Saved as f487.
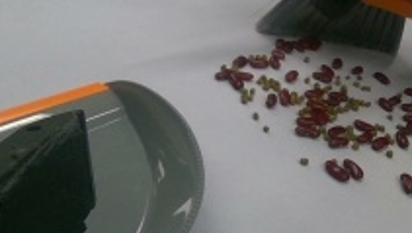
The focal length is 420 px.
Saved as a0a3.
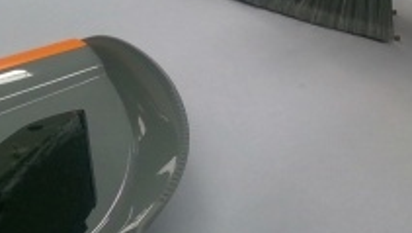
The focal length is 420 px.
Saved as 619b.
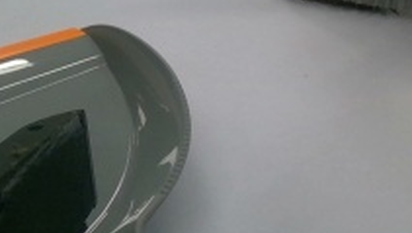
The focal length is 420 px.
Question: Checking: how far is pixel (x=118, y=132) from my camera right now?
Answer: 0.208 m

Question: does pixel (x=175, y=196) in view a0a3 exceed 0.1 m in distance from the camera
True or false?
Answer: true

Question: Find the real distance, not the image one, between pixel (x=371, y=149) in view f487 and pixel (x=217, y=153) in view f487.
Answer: 0.108 m

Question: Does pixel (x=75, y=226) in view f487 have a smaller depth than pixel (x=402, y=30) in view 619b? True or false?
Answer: true

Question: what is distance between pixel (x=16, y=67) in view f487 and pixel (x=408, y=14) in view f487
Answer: 0.302 m

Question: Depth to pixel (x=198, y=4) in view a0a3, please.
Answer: 0.332 m

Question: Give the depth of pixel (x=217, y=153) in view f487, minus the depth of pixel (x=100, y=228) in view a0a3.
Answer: 0.080 m

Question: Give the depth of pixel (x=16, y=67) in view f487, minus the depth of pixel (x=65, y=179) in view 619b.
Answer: 0.211 m

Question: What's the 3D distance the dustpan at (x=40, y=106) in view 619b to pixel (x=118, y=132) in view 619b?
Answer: 0.040 m

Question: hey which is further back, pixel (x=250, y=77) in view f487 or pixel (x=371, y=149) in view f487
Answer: pixel (x=250, y=77) in view f487

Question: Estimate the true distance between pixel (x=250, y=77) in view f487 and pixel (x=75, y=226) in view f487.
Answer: 0.252 m

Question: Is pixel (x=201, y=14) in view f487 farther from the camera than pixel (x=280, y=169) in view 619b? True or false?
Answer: true

